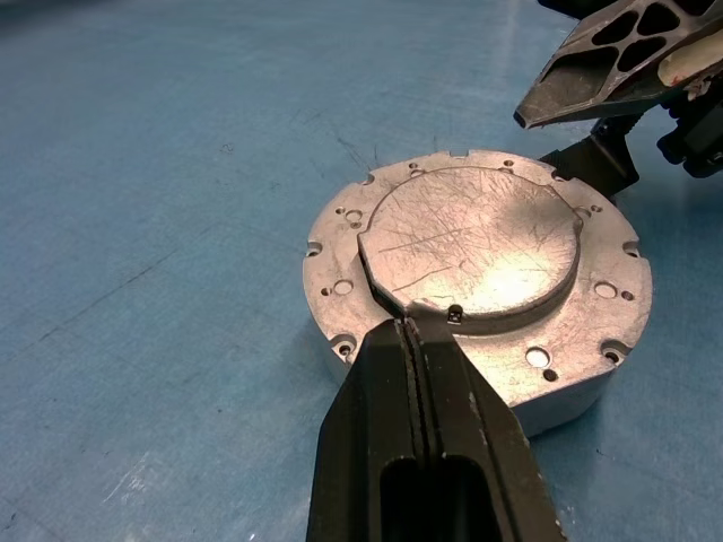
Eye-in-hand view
Camera distance of the motor housing @ (481, 296)?
Answer:
Around 10.6 centimeters.
Please identify which of pixel (155, 492) and pixel (598, 164) is nearest the camera.
Answer:
Pixel (155, 492) is in front.
closer to camera: pixel (179, 512) or pixel (347, 95)?
Answer:
Pixel (179, 512).
